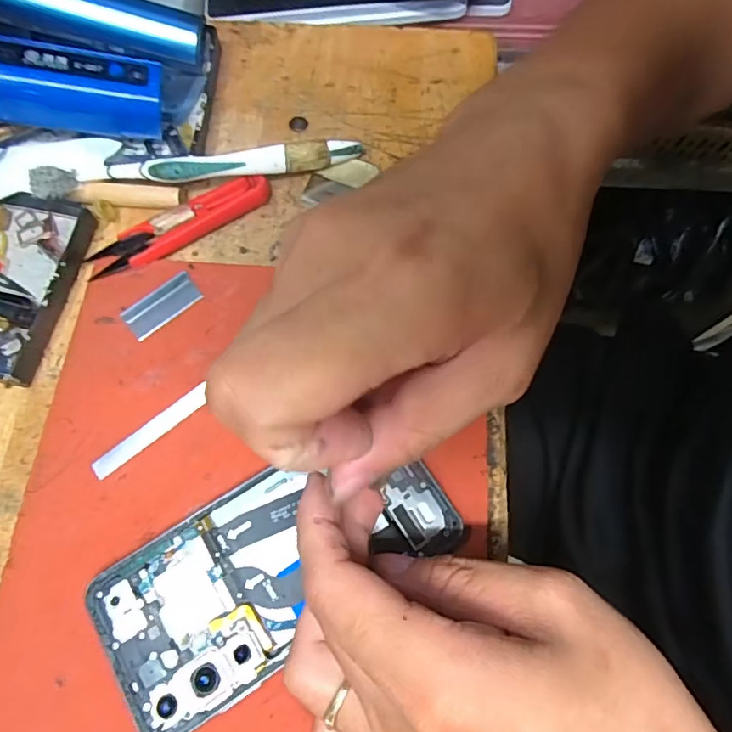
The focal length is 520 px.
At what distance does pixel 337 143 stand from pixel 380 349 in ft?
0.684

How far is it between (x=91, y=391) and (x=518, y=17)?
371mm

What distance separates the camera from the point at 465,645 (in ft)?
0.464

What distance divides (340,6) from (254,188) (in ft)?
0.547

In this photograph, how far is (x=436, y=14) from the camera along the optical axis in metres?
0.356

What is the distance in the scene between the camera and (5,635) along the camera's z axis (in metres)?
0.211

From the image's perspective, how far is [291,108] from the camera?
310 millimetres

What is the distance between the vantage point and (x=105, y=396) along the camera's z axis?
9.68 inches

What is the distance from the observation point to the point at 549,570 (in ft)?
0.561

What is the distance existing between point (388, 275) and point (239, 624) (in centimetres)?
16.4

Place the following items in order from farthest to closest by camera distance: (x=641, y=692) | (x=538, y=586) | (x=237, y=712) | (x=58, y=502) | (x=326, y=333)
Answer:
(x=58, y=502) > (x=237, y=712) > (x=538, y=586) > (x=641, y=692) > (x=326, y=333)

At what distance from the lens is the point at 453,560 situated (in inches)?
7.22

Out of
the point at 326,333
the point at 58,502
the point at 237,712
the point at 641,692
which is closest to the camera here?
the point at 326,333

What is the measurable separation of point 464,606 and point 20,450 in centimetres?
20.9

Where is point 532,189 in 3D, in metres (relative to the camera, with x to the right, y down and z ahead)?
(0.047, -0.050, 0.146)

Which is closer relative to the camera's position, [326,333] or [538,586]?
[326,333]

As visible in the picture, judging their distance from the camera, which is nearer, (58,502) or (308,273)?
(308,273)

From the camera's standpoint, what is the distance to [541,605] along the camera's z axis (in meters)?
0.160

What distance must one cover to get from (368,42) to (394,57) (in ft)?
0.066

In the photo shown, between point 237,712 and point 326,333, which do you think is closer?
point 326,333

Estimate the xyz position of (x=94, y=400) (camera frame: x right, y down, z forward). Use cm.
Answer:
(-12.8, 1.6, 24.5)

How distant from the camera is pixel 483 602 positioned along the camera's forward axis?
0.559ft

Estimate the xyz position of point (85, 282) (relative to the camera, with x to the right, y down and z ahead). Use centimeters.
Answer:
(-14.6, -4.3, 27.0)
